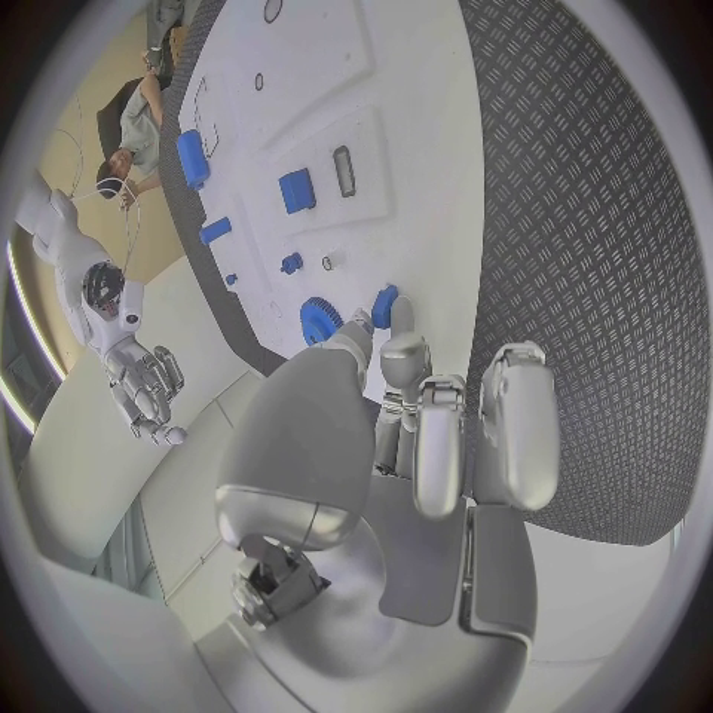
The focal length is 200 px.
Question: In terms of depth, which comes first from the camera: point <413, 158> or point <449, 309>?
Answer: The nearer one is point <413, 158>.

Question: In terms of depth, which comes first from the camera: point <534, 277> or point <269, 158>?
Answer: The nearer one is point <534, 277>.

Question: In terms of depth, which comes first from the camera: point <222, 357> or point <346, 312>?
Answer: The nearer one is point <346, 312>.

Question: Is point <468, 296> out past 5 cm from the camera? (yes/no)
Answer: yes

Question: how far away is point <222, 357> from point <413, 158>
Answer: I'd say 173.6 cm.

